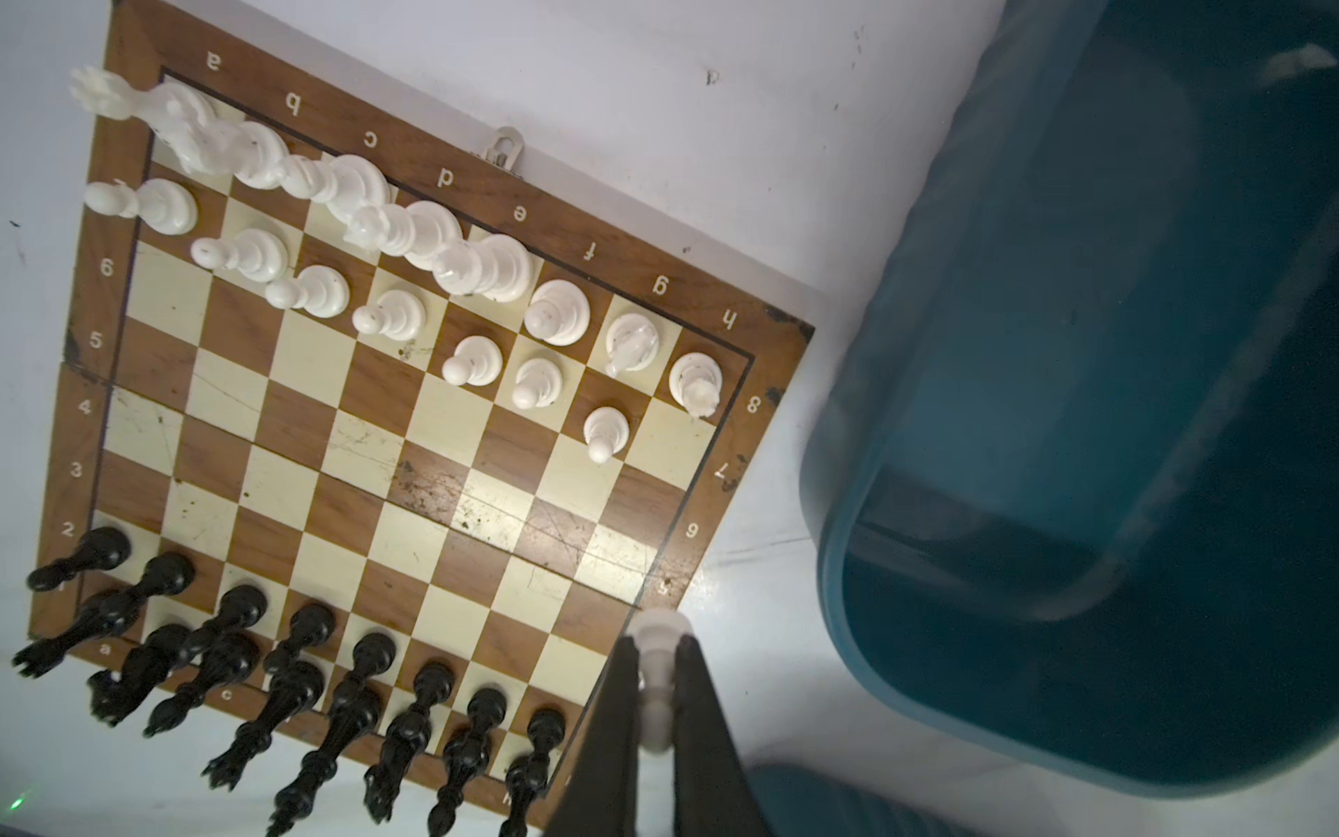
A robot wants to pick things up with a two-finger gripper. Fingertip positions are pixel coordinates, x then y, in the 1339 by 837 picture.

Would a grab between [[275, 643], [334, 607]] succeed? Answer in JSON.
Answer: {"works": true}

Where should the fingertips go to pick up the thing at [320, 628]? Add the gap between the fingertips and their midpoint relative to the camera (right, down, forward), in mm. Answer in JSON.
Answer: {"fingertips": [[283, 597], [331, 660]], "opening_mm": 30, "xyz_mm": [-135, 86, 183]}

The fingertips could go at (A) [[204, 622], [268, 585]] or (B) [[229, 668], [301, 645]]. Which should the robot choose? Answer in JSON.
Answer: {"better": "A", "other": "misses"}

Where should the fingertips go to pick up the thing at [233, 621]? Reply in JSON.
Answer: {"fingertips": [[207, 603], [269, 612]]}

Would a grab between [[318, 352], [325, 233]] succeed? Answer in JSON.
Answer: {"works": true}

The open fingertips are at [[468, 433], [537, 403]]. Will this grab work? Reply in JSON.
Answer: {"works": false, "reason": "misses"}

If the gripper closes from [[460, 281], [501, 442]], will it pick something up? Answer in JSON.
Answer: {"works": false, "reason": "blocked"}

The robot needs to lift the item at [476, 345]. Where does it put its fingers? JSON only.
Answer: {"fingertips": [[439, 375], [509, 343]]}

